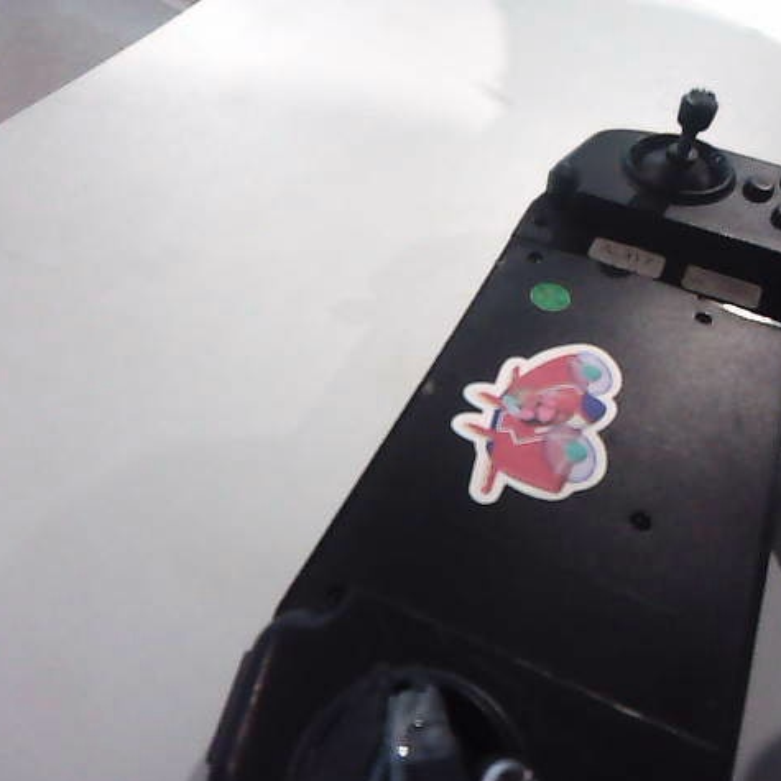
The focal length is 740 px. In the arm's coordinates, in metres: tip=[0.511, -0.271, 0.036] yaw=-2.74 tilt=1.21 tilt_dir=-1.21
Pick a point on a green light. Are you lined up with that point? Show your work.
Green light: pixel (551, 296)
Going straight down, the gripper lands: below the picture
Offset right in the picture: about 0.032 m
Offset up in the picture: about 0.109 m
Picture right, in the arm's axes = (cos(yaw), sin(yaw)) = (cos(-2.74), sin(-2.74)) = (-0.920, -0.391)
Picture up, in the arm's axes = (-sin(yaw), cos(yaw)) = (0.391, -0.920)
Move = offset right * picture right + offset up * picture up = 0.032 * (-0.920, -0.391) + 0.109 * (0.391, -0.920) = (0.013, -0.113) m
Goal = tip + move = (0.511, -0.271) + (0.013, -0.113) = (0.524, -0.384) m
Length of the move = sqrt(0.013^2 + (-0.113)^2) = 0.114 m
Lined up (within 0.02 m)? 0.114 >= 0.02, so no
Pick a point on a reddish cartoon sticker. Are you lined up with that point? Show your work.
Reddish cartoon sticker: pixel (548, 403)
Going straight down, the gripper lands: below the picture
Offset right in the picture: about 0.029 m
Offset up in the picture: about 0.074 m
Picture right, in the arm's axes = (cos(yaw), sin(yaw)) = (cos(-2.74), sin(-2.74)) = (-0.920, -0.391)
Picture up, in the arm's axes = (-sin(yaw), cos(yaw)) = (0.391, -0.920)
Move = offset right * picture right + offset up * picture up = 0.029 * (-0.920, -0.391) + 0.074 * (0.391, -0.920) = (0.002, -0.079) m
Goal = tip + move = (0.511, -0.271) + (0.002, -0.079) = (0.513, -0.350) m
Length of the move = sqrt(0.002^2 + (-0.079)^2) = 0.079 m
Lined up (within 0.02 m)? 0.079 >= 0.02, so no
